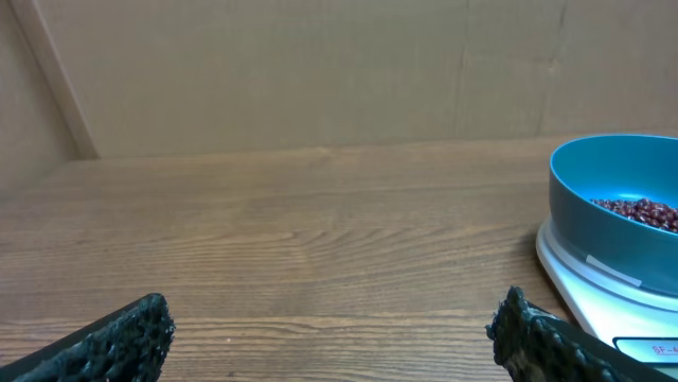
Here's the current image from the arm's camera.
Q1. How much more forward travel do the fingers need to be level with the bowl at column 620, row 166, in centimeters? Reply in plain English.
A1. Only counting the approach direction, the bowl at column 620, row 166 is forward of the fingertip plane by 24.1 centimeters.

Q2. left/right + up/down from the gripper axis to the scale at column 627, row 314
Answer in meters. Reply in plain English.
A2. Aligning the claw with the scale at column 627, row 314 in the gripper's own frame takes 0.211 meters to the right and 0.118 meters down.

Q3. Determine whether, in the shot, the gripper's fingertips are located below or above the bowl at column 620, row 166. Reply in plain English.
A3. The gripper's fingertips appear below the bowl at column 620, row 166 in the shot.

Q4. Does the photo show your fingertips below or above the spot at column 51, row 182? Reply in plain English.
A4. In the photo, the fingertips are below the spot at column 51, row 182.

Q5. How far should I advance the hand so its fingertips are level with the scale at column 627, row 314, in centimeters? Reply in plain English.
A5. The fingertips would draw even with the scale at column 627, row 314 after a forward move of 11.5 centimeters.

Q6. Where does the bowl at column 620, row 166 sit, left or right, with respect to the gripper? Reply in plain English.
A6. Relative to the gripper, the bowl at column 620, row 166 is on the right.

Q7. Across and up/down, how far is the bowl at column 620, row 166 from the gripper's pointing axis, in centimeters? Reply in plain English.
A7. The in-plane displacement from the gripper axis to the bowl at column 620, row 166 amounts to 27.4 centimeters to the right and 5.1 centimeters down.

